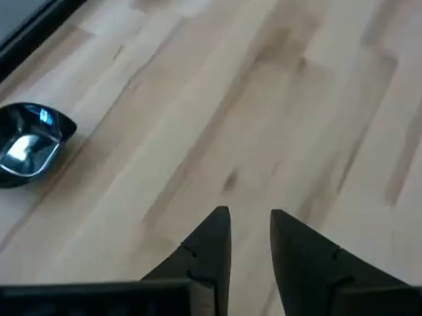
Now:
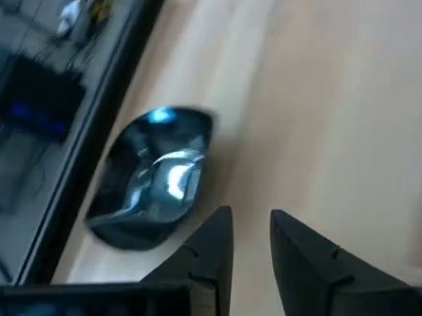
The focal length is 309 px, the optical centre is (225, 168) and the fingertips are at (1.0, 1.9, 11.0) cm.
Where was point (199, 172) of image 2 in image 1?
[53, 151]
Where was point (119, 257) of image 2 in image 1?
out of view
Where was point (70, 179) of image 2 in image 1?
out of view
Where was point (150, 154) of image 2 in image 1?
[22, 131]
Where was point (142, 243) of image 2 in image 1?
out of view
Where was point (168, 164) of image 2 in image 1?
[31, 140]
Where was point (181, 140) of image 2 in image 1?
[50, 133]
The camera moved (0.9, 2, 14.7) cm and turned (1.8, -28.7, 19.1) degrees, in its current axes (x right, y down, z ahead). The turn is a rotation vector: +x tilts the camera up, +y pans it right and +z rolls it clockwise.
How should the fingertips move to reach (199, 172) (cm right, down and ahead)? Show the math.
Same point in image 1: (53, 151)
Lens distortion: small, but the parallax is too slight for a reliable depth
Depth by eye ~ 15.4 cm
Right of the camera = (x - centre x) * depth / focal length = (199 - 225) * 15.4 / 309 = -1.3 cm
Down from the camera = (y - centre y) * depth / focal length = (172 - 168) * 15.4 / 309 = 0.2 cm
Offset = (right, down, depth) - fingertips = (-1.3, 0.2, 15.4) - (1.0, 1.9, 11.0) = (-2.3, -1.7, 4.4) cm
If I closed now, would that point be between the fingertips? no
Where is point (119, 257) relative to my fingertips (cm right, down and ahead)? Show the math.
Same point in image 1: out of view, so can't triangulate
Depth by eye ~ 20.0 cm
Right of the camera = (x - centre x) * depth / focal length = (119 - 225) * 20.0 / 309 = -6.9 cm
Down from the camera = (y - centre y) * depth / focal length = (257 - 168) * 20.0 / 309 = 5.8 cm
Offset = (right, down, depth) - fingertips = (-6.9, 5.8, 20.0) - (1.0, 1.9, 11.0) = (-7.9, 3.9, 9.0) cm
If I closed now, would that point be between the fingertips? no
